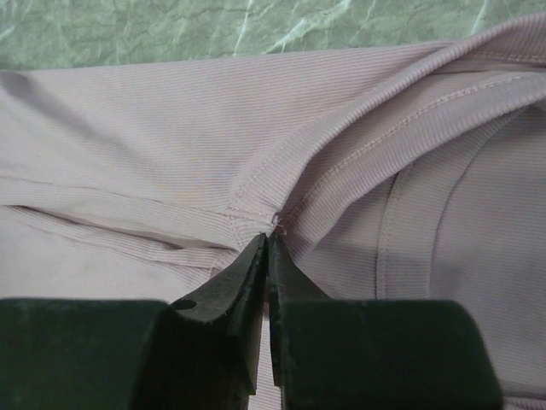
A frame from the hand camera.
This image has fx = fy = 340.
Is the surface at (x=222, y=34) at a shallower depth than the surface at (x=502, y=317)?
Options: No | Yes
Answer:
No
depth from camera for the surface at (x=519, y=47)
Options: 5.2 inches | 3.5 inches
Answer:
5.2 inches
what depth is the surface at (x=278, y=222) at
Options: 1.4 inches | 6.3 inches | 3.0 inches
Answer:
6.3 inches
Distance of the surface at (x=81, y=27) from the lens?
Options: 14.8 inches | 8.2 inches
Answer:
8.2 inches
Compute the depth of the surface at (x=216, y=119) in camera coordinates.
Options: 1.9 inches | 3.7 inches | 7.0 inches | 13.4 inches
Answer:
7.0 inches
